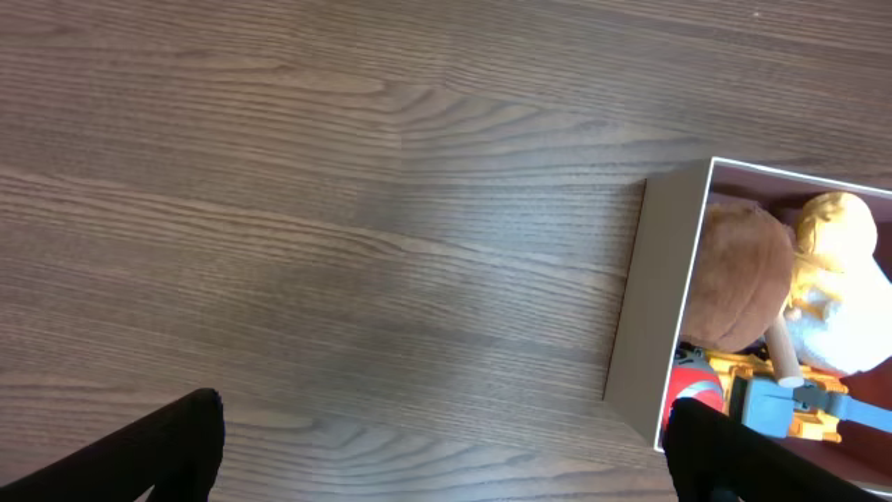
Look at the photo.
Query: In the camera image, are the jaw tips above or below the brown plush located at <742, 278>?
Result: below
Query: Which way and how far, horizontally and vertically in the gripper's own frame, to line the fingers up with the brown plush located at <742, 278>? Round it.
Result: 19 cm right, 7 cm down
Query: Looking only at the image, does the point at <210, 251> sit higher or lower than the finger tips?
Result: higher
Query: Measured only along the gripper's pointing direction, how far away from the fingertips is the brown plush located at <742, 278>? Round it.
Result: 19 cm
